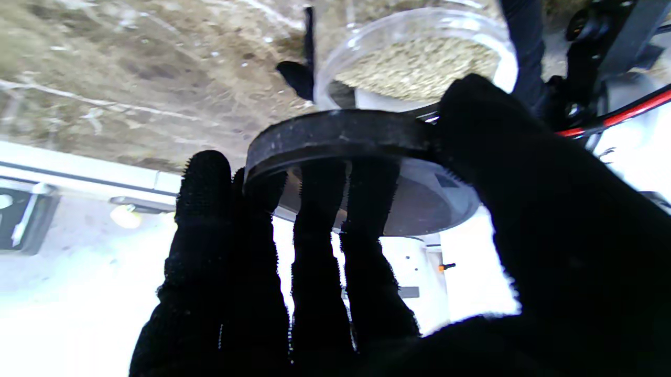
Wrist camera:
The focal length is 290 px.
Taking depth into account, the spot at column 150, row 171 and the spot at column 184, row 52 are 34.7 cm apart.
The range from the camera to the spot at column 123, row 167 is 46.4 cm.
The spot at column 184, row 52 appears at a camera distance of 21.8 cm.
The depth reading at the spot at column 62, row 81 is 25.3 cm.
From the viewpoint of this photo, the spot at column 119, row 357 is 46.8 cm away.
